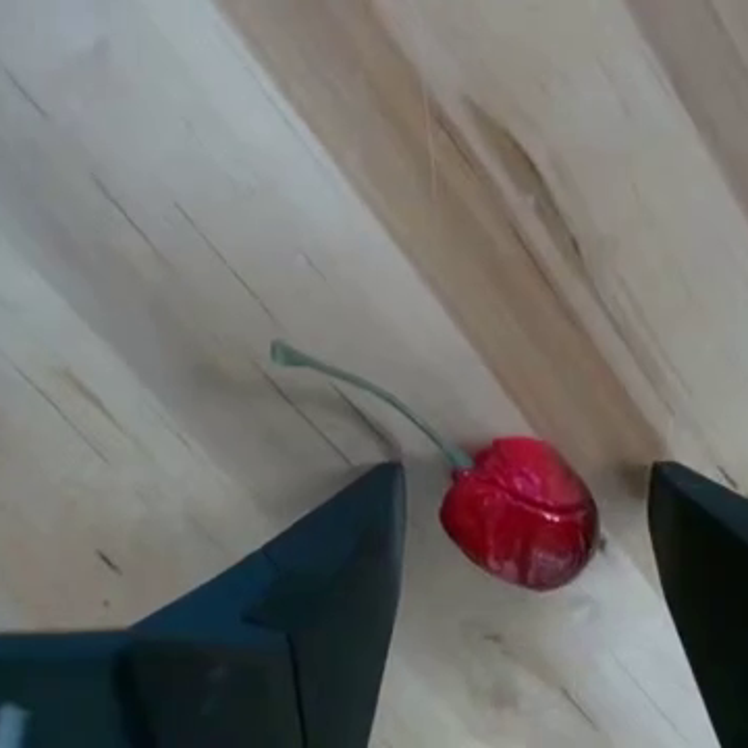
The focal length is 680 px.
What's the distance from the claw tips to the cherry at pixel (518,512)?
1.1cm
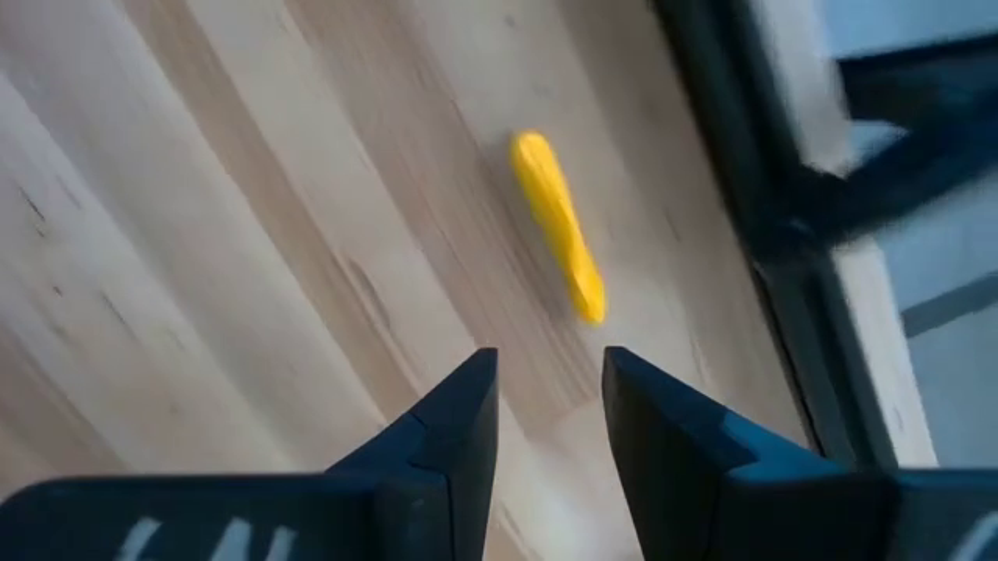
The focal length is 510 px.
What's the distance from the claw tips to the yellow banana?
a: 6.9cm
b: 4.9cm
a: 6.9cm
